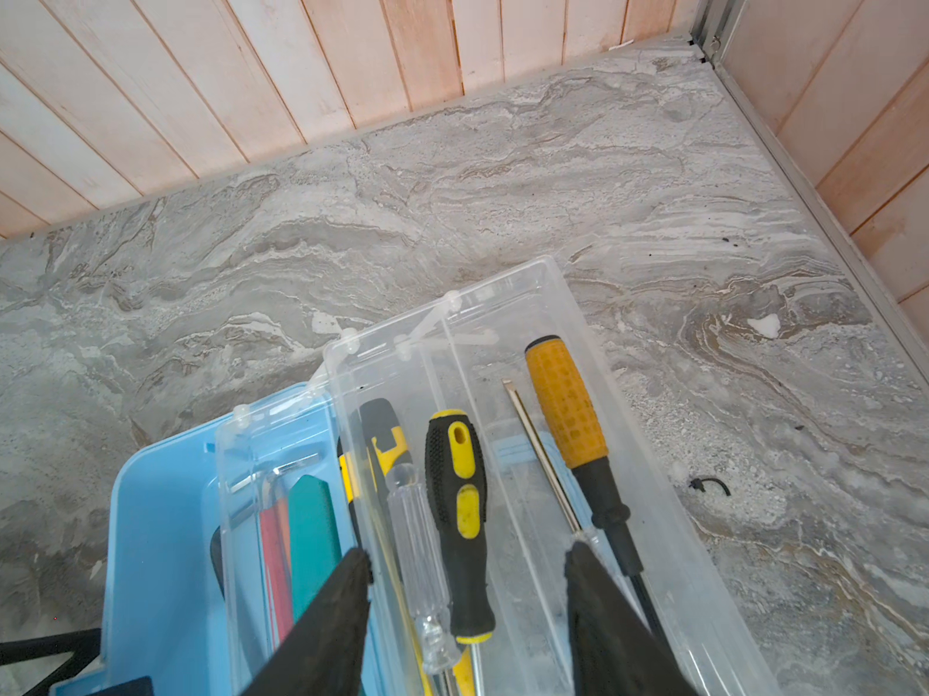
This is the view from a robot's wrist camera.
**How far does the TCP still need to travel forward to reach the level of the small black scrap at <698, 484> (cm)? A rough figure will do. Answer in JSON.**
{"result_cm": 13}

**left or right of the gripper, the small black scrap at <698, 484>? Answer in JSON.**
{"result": "right"}

